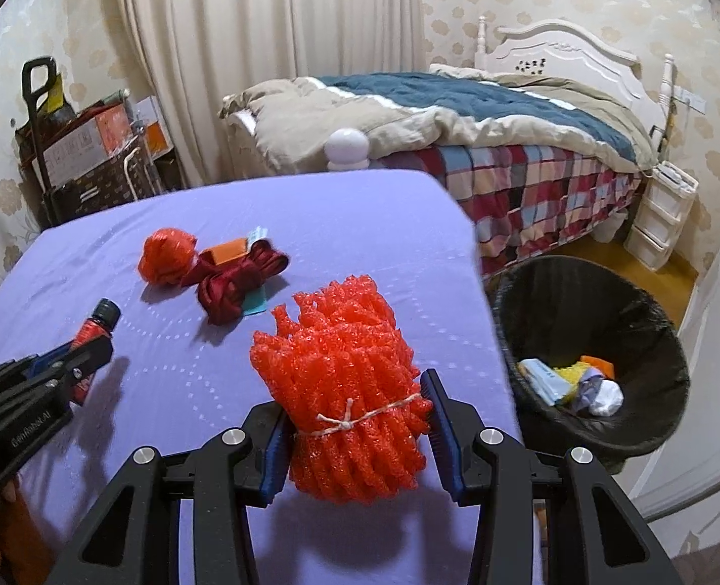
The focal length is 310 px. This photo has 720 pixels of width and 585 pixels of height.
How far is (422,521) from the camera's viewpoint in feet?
0.340

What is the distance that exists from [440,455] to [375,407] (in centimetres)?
2.5

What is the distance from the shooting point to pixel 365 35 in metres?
1.652

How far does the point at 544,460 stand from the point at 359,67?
2407mm

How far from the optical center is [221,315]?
184 mm

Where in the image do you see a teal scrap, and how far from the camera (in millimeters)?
(257, 304), 208 millimeters

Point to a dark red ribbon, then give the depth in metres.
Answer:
(234,282), 0.193 metres

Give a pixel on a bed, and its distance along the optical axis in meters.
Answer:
(465, 126), 0.503 meters

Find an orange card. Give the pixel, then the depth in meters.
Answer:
(229, 250), 0.221 meters

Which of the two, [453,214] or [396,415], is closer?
[396,415]

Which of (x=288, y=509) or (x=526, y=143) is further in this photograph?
(x=526, y=143)

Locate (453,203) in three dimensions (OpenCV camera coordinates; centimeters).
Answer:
(10.0, -9.5, 31.3)

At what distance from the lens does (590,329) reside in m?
0.355

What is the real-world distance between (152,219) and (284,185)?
0.605ft

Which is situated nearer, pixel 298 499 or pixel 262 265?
pixel 298 499

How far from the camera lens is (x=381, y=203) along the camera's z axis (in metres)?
0.304

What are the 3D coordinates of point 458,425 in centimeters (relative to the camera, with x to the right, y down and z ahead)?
(2.8, 3.8, 8.0)

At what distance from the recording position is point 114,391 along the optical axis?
0.154 metres

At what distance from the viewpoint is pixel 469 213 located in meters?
0.602

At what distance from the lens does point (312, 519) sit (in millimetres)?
107

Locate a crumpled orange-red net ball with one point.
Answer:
(166, 255)

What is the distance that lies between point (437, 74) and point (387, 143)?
5.751 feet

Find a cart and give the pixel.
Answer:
(85, 156)
